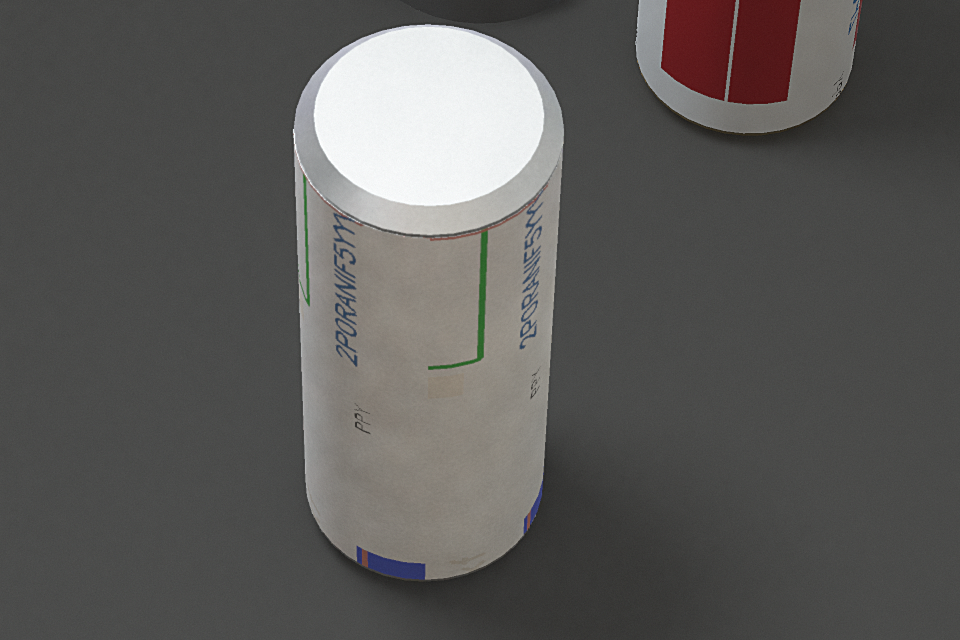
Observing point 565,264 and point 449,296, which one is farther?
point 565,264

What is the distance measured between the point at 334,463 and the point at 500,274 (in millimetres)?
81

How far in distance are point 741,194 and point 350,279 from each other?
178 mm

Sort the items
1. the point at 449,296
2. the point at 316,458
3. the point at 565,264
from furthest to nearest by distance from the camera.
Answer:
the point at 565,264
the point at 316,458
the point at 449,296

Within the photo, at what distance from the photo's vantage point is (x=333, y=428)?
2.547 ft

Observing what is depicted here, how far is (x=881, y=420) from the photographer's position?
0.843m

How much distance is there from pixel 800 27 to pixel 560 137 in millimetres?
149

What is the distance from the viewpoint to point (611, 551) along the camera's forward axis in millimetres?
820

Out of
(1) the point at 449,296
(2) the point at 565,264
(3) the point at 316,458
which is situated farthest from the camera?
(2) the point at 565,264

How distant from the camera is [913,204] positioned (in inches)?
34.63

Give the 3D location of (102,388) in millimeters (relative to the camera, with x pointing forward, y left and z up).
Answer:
(844, 86, -16)

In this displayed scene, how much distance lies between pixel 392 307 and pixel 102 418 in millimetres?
132

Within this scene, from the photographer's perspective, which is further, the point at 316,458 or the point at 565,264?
the point at 565,264

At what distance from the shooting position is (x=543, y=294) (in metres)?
0.748

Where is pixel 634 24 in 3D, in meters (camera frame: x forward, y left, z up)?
(0.911, -0.038, 0.073)

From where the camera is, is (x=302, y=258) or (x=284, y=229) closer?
(x=302, y=258)

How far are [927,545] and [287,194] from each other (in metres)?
0.175

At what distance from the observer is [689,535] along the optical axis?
32.41 inches

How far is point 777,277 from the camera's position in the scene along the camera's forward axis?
86.6 cm

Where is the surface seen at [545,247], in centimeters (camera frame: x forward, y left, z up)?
(73.5, -1.3, 1.4)

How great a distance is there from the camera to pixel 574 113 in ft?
2.933

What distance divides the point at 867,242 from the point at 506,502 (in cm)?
12.8

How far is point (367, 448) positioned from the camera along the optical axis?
773 mm
